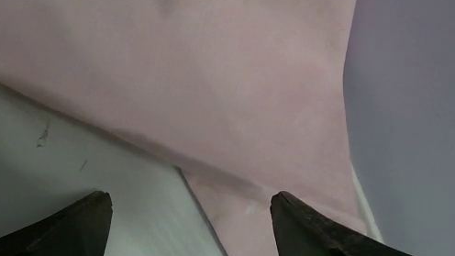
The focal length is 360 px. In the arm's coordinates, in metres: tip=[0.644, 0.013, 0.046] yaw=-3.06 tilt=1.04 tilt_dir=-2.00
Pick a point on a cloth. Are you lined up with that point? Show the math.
Cloth: pixel (194, 45)
Spot straight below the gripper: (159, 194)
Offset right in the image ≈ 0.019 m
Offset up in the image ≈ 0.071 m
Image right, in the arm's axes = (cos(yaw), sin(yaw)) = (cos(-3.06), sin(-3.06)) = (-0.997, -0.082)
Image up, in the arm's axes = (-sin(yaw), cos(yaw)) = (0.082, -0.997)
Move = offset right × image right + offset up × image up = 0.019 × (-0.997, -0.082) + 0.071 × (0.082, -0.997) = (-0.013, -0.072) m
Goal = tip + move = (0.644, 0.013) + (-0.013, -0.072) = (0.631, -0.059) m
Length of the move = √((-0.013)² + (-0.072)²) = 0.073 m
Lined up (within 0.02 m)? 0.073 ≥ 0.02, so no
